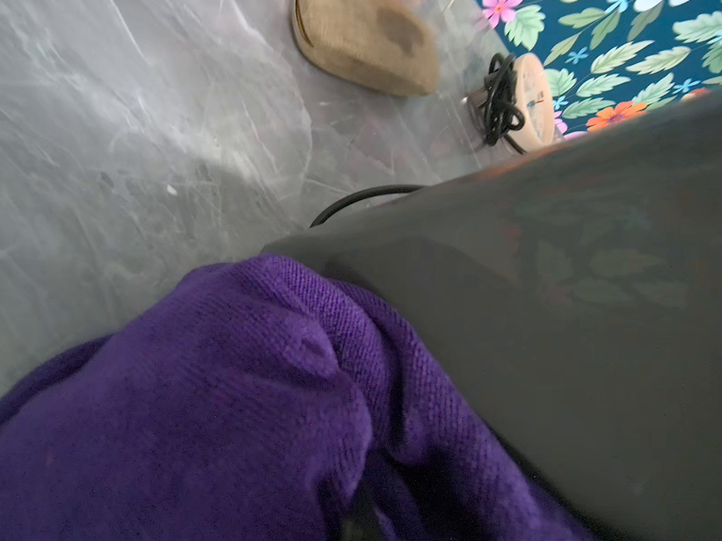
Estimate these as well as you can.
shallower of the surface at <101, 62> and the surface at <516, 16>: surface at <101, 62>
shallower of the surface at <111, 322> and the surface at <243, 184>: surface at <111, 322>
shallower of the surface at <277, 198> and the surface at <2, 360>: surface at <2, 360>
